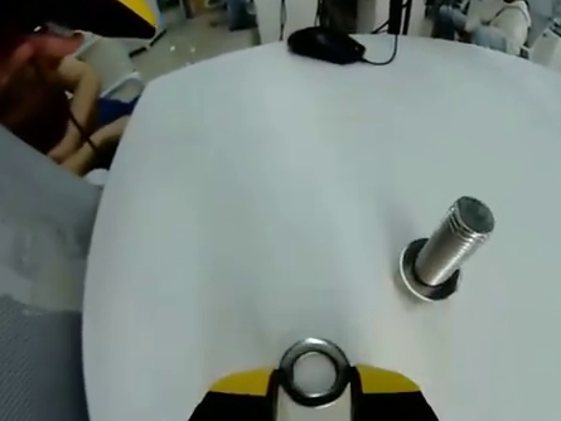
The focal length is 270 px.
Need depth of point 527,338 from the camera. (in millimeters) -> approx. 95 millimeters
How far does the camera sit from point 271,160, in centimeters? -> approx. 20.2 centimeters
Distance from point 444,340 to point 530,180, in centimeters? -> approx. 17.4 centimeters
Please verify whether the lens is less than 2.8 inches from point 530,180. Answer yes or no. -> no
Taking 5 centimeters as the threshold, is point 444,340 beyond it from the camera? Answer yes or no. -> yes
